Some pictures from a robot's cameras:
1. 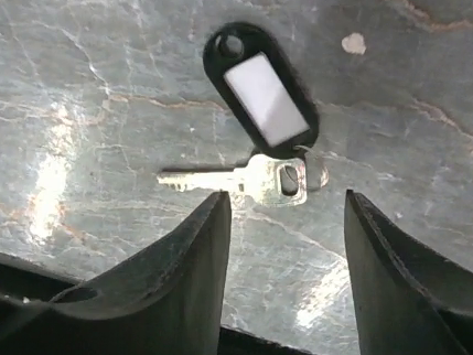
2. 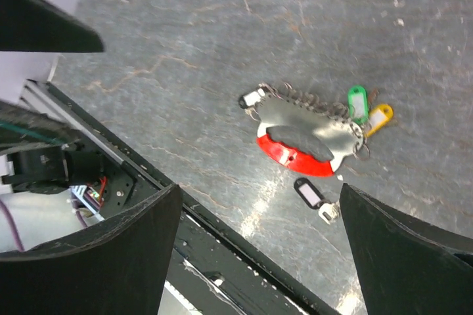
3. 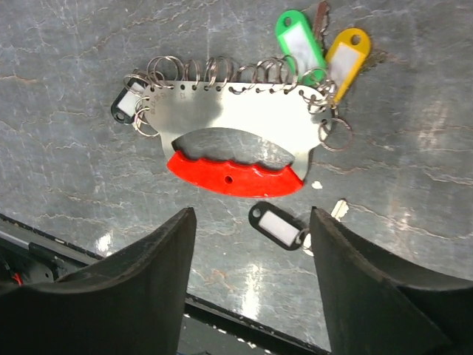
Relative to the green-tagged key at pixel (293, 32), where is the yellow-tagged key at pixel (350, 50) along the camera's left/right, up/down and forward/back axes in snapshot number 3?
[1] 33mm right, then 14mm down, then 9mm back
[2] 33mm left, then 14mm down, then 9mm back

[1] 33mm right, then 14mm down, then 9mm back

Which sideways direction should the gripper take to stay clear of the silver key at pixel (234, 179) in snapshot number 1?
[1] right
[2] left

[1] right

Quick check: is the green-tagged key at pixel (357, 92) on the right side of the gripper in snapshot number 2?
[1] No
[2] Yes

[2] Yes

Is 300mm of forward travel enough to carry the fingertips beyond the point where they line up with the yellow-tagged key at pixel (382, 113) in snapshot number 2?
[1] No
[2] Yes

[2] Yes

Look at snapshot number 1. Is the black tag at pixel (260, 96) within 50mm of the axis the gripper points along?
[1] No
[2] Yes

[2] Yes

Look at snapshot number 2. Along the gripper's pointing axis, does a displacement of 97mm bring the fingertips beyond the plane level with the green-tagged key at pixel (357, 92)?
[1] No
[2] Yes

[1] No

